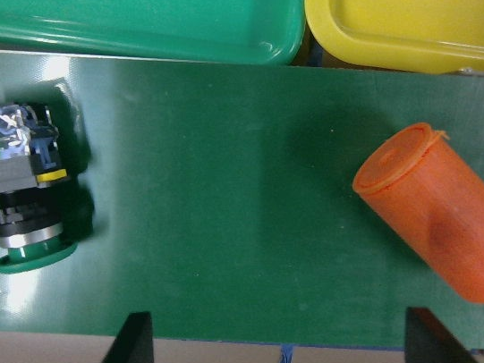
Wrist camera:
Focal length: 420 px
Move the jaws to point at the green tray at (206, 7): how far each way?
3.8 centimetres left and 14.9 centimetres up

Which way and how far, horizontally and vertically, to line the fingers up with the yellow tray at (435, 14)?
11.3 centimetres right and 14.6 centimetres up

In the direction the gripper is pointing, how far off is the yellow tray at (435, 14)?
13.2 centimetres

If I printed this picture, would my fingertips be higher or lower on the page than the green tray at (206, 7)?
lower

